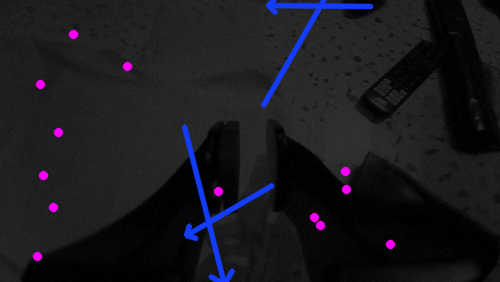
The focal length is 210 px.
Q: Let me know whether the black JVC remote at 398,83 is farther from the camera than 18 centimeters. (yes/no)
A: yes
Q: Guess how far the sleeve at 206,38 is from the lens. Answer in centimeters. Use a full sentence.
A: The image puts the sleeve at 206,38 at a depth of 34.3 centimeters.
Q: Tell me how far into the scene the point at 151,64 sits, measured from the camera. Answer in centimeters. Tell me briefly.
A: The point at 151,64 sits 31.9 centimeters from the camera.
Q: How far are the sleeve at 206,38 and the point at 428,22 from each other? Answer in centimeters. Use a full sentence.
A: A straight line from the sleeve at 206,38 to the point at 428,22 would be 39.3 centimeters long.
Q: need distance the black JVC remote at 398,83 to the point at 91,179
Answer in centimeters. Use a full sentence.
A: The direct distance between the black JVC remote at 398,83 and the point at 91,179 works out to 41.9 centimeters.
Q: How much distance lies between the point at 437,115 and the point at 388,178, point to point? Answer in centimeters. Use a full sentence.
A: The Euclidean distance from the point at 437,115 to the point at 388,178 measures 14.8 centimeters.
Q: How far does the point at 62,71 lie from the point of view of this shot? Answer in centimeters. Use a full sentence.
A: The point at 62,71 lies at roughly 30.8 centimeters from the camera.
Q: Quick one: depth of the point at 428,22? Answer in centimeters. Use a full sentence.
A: The range from the camera to the point at 428,22 is 37.6 centimeters.
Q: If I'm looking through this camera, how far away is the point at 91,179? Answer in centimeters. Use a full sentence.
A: The point at 91,179 lies at roughly 25.3 centimeters from the camera.
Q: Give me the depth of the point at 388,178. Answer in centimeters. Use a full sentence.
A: As far as I can tell, the point at 388,178 is 24.1 centimeters from the camera.
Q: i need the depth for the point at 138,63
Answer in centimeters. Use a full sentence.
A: As far as I can tell, the point at 138,63 is 31.8 centimeters from the camera.
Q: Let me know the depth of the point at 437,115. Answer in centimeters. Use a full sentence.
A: The estimated depth of the point at 437,115 from the camera is 30.2 centimeters.
